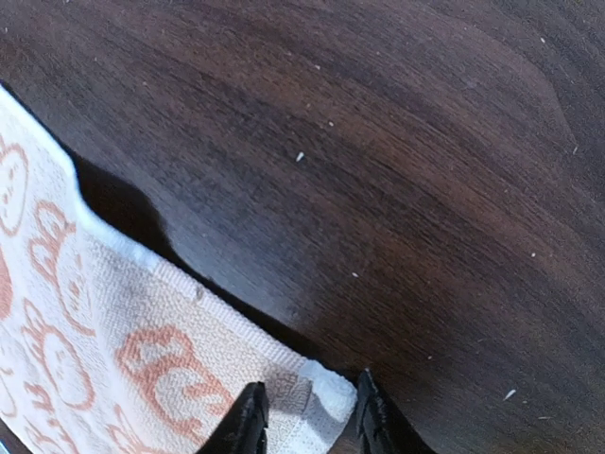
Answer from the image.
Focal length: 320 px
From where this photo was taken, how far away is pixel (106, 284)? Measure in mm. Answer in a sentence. That's 101 mm.
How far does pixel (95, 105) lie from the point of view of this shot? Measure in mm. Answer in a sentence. That's 105 mm.
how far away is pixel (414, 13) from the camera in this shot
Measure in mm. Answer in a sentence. I'd estimate 81 mm.
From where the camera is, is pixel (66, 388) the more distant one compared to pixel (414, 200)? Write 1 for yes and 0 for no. 1
